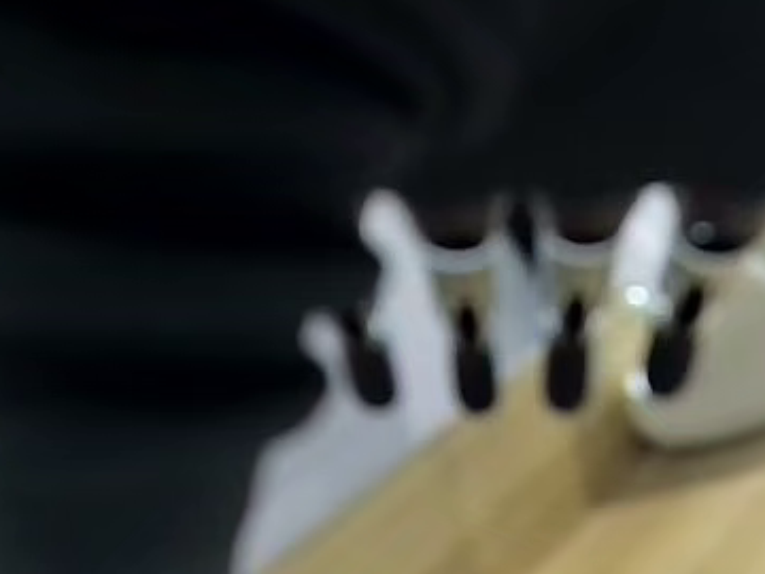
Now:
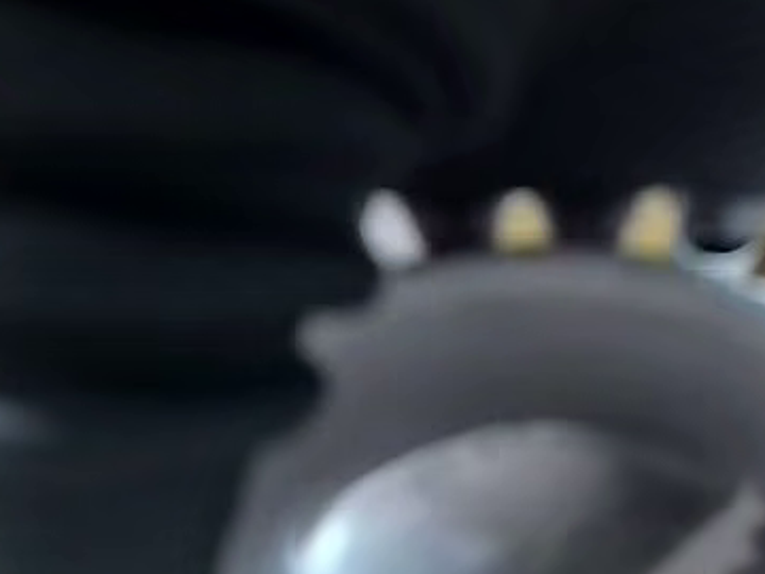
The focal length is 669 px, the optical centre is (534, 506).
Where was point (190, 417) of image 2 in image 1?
on the gripper
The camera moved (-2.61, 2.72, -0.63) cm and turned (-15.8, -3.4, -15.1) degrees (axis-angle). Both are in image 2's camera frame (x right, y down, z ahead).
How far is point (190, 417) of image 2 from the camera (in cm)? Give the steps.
Match in image 1: it moves with the camera, so can't triangulate
Estimated depth ≈ 5.7 cm
